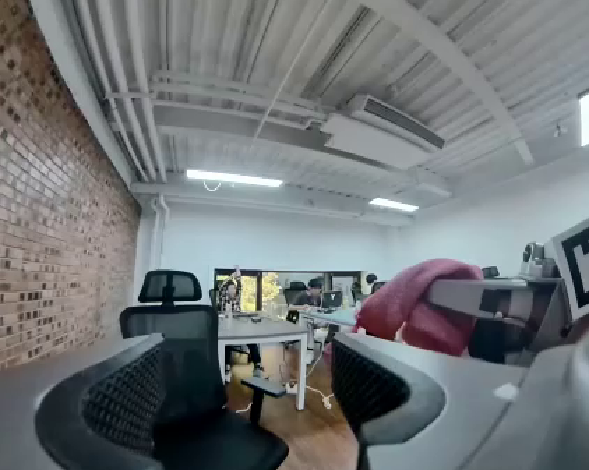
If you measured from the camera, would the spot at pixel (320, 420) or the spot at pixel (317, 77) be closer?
Of the spot at pixel (320, 420) and the spot at pixel (317, 77), the camera is closer to the spot at pixel (320, 420).
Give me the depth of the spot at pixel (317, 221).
The distance between the lens and the spot at pixel (317, 221) is 14.4 feet.
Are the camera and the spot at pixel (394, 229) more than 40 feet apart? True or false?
False.
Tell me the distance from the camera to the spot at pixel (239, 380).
The depth of the spot at pixel (239, 380) is 6.7 feet.
